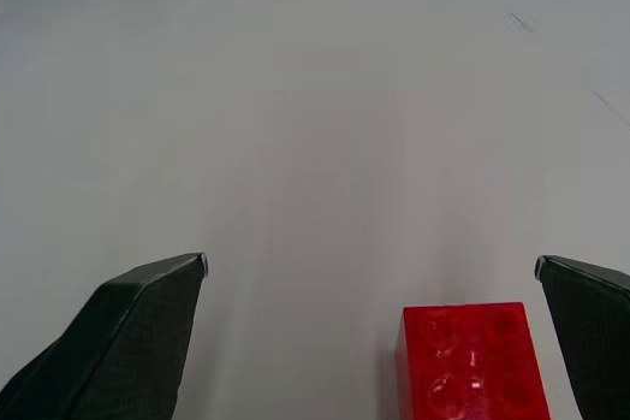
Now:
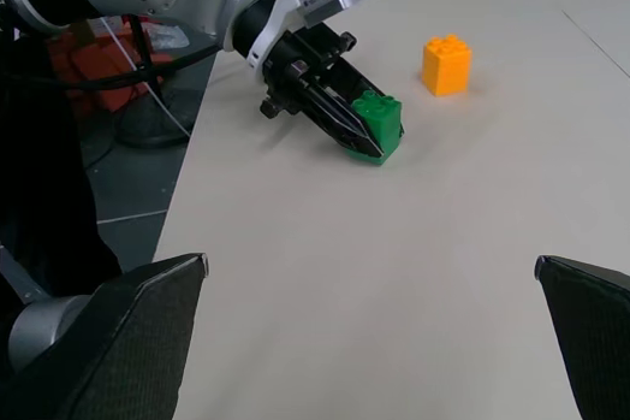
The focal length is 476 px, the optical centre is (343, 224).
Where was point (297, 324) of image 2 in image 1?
out of view
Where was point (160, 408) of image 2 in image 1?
on the gripper
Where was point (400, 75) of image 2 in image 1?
out of view
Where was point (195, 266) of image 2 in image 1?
on the gripper
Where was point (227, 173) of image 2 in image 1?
out of view
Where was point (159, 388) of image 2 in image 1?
on the gripper
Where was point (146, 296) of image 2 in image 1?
on the gripper
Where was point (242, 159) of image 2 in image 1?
out of view
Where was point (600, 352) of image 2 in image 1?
on the gripper
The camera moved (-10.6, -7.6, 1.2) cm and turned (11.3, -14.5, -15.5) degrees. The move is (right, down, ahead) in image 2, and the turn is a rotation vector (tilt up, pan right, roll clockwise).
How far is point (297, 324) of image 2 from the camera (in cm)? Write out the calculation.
In image 1: out of view, so can't triangulate
Estimated depth ≈ 25.1 cm
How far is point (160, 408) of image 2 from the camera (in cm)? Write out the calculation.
In image 1: it moves with the camera, so can't triangulate
Estimated depth ≈ 7.7 cm
